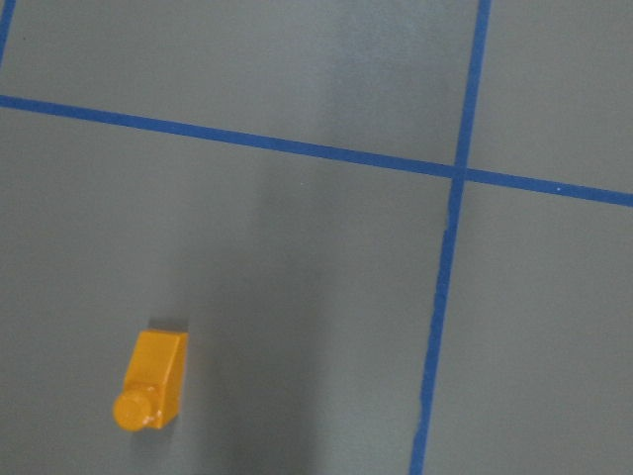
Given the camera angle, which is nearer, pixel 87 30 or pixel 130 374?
pixel 130 374

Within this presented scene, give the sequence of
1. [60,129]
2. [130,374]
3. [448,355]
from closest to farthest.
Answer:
[130,374], [448,355], [60,129]

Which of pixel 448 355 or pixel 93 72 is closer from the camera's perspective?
pixel 448 355

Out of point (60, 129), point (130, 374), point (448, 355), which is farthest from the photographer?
point (60, 129)

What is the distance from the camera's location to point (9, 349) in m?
0.37

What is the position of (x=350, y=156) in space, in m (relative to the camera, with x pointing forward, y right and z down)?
(0.370, 0.027, -0.064)

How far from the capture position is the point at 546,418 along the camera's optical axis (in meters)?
0.35

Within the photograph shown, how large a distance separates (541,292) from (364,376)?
0.500 feet

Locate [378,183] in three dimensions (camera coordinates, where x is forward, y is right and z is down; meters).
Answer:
(0.368, 0.049, -0.042)

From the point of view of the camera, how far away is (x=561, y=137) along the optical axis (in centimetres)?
36.5

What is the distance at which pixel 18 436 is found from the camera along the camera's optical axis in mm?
362

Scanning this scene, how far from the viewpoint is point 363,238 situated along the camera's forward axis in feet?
1.20

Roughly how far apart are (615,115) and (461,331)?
21.3cm

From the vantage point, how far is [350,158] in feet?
1.22

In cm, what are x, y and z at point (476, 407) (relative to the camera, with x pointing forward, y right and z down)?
(35.0, 12.1, 13.1)

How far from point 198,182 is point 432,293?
0.683 feet

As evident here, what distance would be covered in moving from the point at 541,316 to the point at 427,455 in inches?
5.45

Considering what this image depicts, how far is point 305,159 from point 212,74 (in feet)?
0.35

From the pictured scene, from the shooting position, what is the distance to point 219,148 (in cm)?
37.6

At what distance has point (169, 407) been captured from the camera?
1.110ft

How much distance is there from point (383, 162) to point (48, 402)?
329mm

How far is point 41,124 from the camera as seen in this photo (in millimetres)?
384

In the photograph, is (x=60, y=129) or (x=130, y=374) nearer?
(x=130, y=374)
